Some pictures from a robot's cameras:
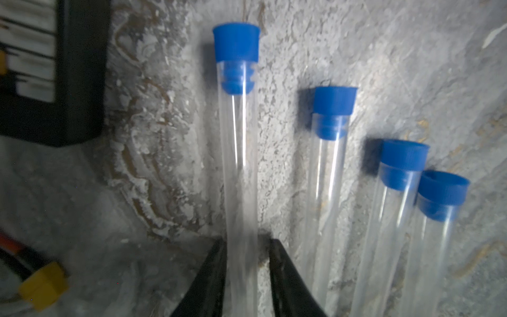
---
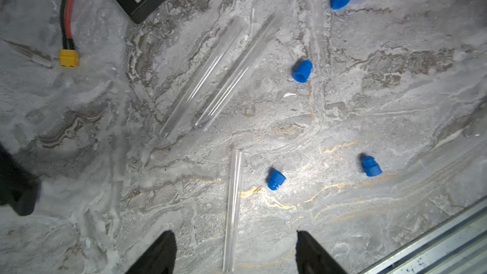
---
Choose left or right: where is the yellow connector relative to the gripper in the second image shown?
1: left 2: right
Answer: 1: left
